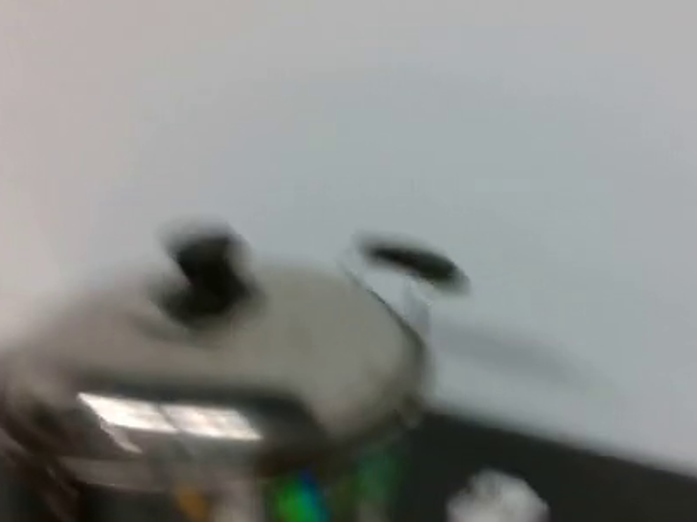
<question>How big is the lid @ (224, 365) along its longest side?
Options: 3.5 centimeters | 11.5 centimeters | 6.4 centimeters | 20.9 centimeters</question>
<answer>20.9 centimeters</answer>
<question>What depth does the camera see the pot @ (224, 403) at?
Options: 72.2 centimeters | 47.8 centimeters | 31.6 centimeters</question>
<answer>47.8 centimeters</answer>
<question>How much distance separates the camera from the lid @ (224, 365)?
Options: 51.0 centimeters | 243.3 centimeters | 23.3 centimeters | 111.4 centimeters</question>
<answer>51.0 centimeters</answer>
